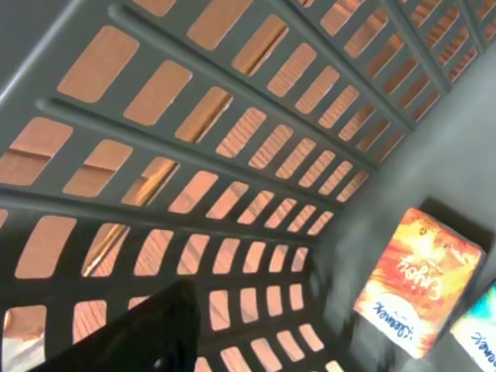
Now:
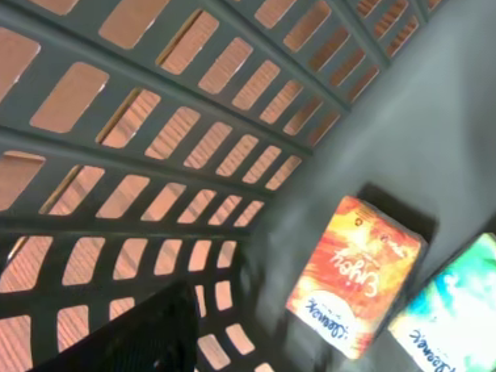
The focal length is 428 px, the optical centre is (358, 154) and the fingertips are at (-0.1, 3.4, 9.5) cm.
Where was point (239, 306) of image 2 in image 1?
[309, 307]
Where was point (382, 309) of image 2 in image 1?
[445, 312]
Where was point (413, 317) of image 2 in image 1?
[475, 320]
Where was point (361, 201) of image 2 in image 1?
[424, 213]
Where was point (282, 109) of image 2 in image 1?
[357, 129]
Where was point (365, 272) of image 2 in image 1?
[429, 277]
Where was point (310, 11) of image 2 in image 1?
[387, 43]
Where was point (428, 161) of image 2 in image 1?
[485, 177]
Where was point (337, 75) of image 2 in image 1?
[405, 99]
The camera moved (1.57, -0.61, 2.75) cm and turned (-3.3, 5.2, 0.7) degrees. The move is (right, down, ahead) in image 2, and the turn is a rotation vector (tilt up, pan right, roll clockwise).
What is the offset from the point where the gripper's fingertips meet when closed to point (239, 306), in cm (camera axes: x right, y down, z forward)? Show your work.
Same point in image 1: (309, 307)
Lens distortion: small
With the camera's turn undone = (309, 307) rotated by (3.3, -5.2, -0.7) degrees = (272, 282)
Disparity in x = 272 - 239 = 33 px
Pixels from centre = 272 - 358 = -86 px
Depth = (focal length × move right - pixels from centre × move ahead) / disparity = (428 × 1.57 - (-86) × 2.75) / 33 = (671.96 - (-236.5)) / 33 = 908.46 / 33 = 27.5 cm
Right of the camera = (x - centre x) × depth / focal length = (239 - 358) × 27.5 / 428 = -7.6 cm
Down from the camera = (y - centre y) × depth / focal length = (306 - 154) × 27.5 / 428 = 9.8 cm
From the fingertips = (right, down, depth) - fingertips = (-7.6, 9.8, 27.5) - (-0.1, 3.4, 9.5) = (-7.5, 6.4, 18.0) cm
Is that point where the fingertips would close? no
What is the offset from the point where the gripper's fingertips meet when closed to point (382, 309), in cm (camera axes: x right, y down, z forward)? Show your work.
Same point in image 1: (445, 312)
Lens distortion: small
With the camera's turn undone = (445, 312) rotated by (3.3, -5.2, -0.7) degrees = (406, 282)
Disparity in y = 282 - 309 = -27 px
Pixels from centre = 282 - 154 = 128 px
Depth = (focal length × move down - pixels from centre × move ahead) / disparity = (428 × (-0.61) - 128 × 2.75) / (-27) = (-261.08 - 352) / (-27) = -613.08 / (-27) = 22.7 cm
Right of the camera = (x - centre x) × depth / focal length = (382 - 358) × 22.7 / 428 = 1.3 cm
Down from the camera = (y - centre y) × depth / focal length = (309 - 154) × 22.7 / 428 = 8.2 cm
From the fingertips = (right, down, depth) - fingertips = (1.3, 8.2, 22.7) - (-0.1, 3.4, 9.5) = (1.4, 4.8, 13.2) cm
Is that point where the fingertips would close? no
